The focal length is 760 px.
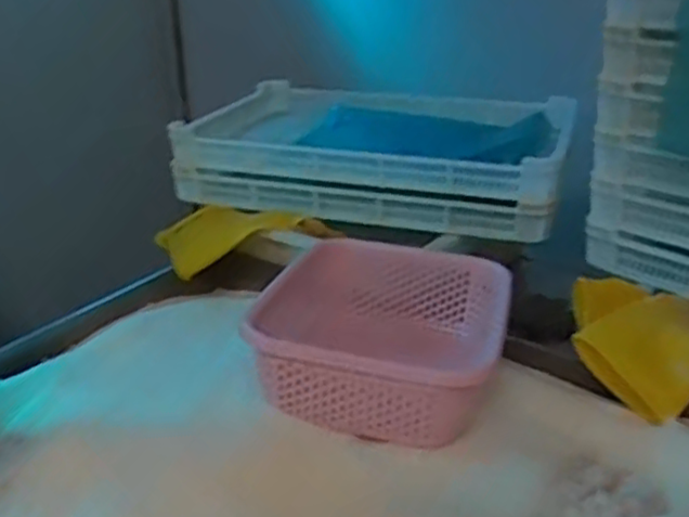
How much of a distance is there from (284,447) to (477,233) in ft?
1.685

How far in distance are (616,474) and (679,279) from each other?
29.9 cm

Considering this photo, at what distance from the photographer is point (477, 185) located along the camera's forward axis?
3.503ft

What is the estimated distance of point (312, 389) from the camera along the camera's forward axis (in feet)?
2.371

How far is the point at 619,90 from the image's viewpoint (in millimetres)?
888

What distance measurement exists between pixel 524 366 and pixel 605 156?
0.271 meters

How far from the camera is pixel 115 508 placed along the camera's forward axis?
632 millimetres

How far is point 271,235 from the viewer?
111.0 cm

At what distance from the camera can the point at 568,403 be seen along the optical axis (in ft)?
2.710

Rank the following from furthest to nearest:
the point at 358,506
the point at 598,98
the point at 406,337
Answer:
1. the point at 406,337
2. the point at 598,98
3. the point at 358,506

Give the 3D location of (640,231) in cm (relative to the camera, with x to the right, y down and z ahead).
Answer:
(35.3, -3.2, 90.6)

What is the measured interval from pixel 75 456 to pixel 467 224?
2.020ft

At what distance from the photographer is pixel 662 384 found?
0.788 metres

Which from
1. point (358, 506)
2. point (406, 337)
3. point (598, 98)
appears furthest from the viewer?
point (406, 337)

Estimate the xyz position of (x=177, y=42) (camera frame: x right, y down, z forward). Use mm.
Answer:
(-581, -748, 2638)

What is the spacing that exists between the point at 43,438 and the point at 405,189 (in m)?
0.588

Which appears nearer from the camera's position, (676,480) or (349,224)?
(676,480)

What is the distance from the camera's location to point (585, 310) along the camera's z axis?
865 mm

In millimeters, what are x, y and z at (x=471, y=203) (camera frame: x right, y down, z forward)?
(180, -78, 1073)

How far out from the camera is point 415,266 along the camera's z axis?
986 mm

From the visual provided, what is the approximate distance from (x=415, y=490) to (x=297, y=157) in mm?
605

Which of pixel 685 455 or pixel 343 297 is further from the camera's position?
pixel 343 297

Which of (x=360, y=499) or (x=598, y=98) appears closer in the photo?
(x=360, y=499)
